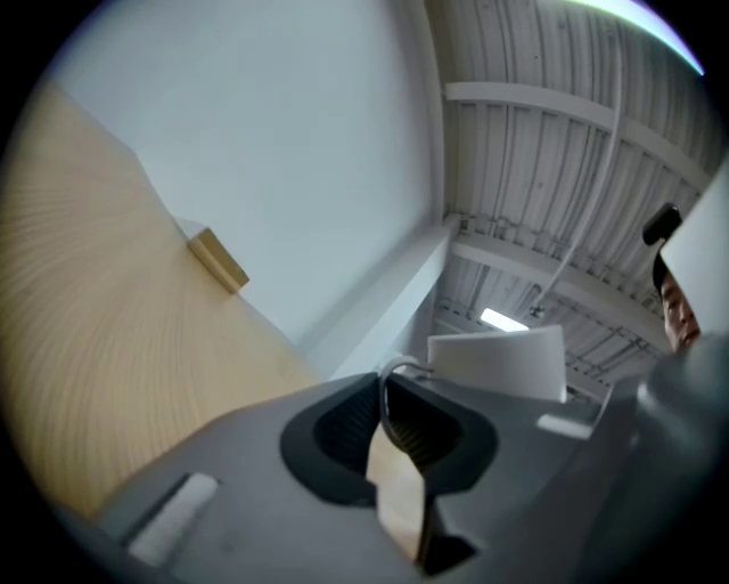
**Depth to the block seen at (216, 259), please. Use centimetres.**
42.2 centimetres

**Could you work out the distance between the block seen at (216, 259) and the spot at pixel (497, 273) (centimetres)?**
267.1 centimetres

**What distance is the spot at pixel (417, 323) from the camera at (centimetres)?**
281.3 centimetres

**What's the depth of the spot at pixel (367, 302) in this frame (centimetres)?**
125.7 centimetres

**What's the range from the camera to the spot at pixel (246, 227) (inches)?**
22.1 inches

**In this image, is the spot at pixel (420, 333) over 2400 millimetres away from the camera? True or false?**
true

